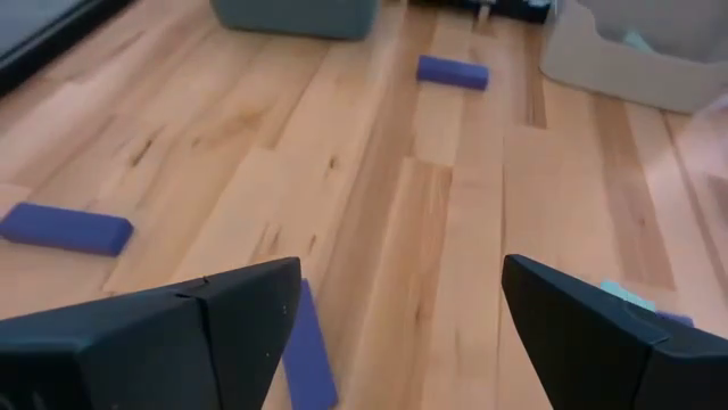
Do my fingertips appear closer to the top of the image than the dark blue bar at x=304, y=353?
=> Yes
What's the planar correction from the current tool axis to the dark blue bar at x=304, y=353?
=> Left 1.8 in; down 3.7 in
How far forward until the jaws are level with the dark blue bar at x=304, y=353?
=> 2.8 in
